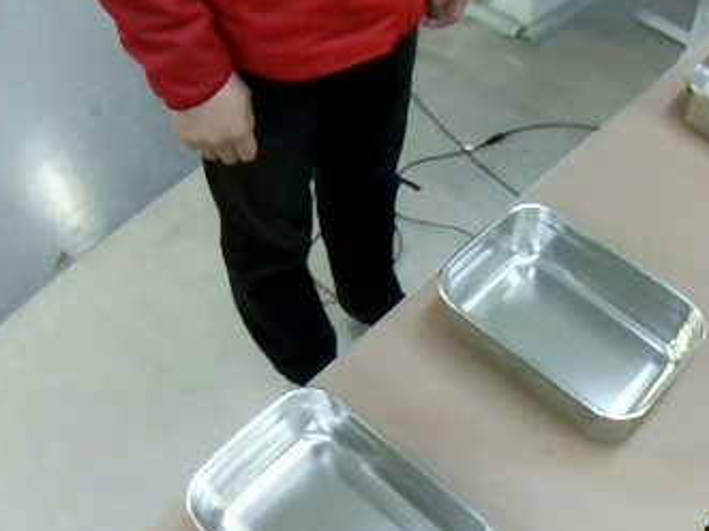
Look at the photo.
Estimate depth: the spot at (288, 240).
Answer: Looks like 1.19 m.
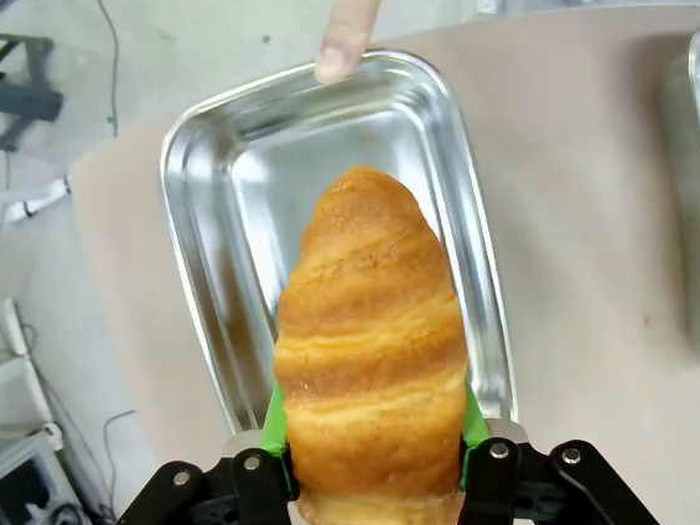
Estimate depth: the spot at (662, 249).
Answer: Looks like 0.20 m.
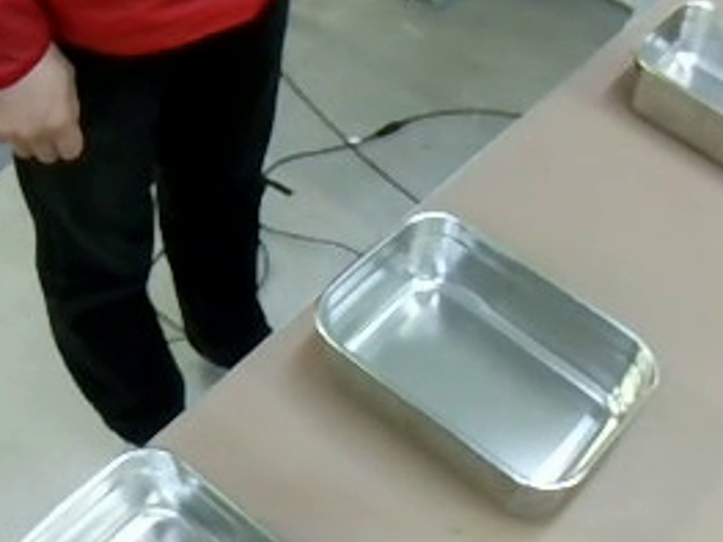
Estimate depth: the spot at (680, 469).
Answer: Looks like 0.58 m.
